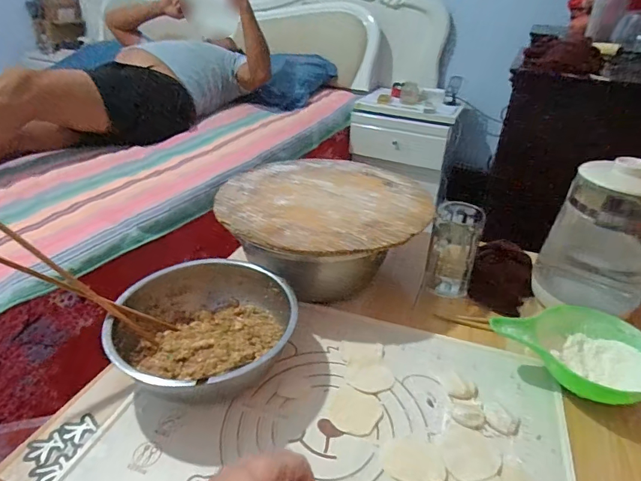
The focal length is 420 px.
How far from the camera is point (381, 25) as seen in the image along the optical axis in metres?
2.086

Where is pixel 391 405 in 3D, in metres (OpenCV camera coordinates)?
(0.086, 0.200, 0.515)

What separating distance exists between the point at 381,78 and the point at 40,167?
1617 millimetres

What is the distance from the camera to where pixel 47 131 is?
1.211 m

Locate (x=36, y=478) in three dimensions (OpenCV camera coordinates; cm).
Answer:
(-28.8, 24.1, 43.0)

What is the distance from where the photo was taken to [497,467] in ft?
1.474

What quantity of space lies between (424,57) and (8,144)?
69.22 inches

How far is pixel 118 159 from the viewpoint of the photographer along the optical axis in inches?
49.83

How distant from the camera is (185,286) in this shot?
61.8 centimetres

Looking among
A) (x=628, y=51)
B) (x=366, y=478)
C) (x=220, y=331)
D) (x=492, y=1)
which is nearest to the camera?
(x=366, y=478)

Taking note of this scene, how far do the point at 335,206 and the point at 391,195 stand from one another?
10.6 cm

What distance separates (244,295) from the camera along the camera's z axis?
2.126 ft

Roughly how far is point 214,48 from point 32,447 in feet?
5.074

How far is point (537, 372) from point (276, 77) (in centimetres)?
158.3

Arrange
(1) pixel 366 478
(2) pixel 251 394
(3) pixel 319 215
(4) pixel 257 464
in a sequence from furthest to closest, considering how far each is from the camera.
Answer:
(3) pixel 319 215, (2) pixel 251 394, (1) pixel 366 478, (4) pixel 257 464

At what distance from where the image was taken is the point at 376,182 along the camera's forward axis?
78.3 centimetres

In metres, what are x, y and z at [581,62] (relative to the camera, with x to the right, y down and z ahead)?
(0.519, -0.355, 0.844)

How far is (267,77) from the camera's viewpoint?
1762 mm

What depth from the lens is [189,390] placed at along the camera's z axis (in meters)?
0.521

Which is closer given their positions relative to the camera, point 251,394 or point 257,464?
point 257,464

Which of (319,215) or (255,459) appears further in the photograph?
(319,215)

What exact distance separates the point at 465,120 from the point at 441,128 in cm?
39.8

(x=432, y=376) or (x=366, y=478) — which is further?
(x=432, y=376)
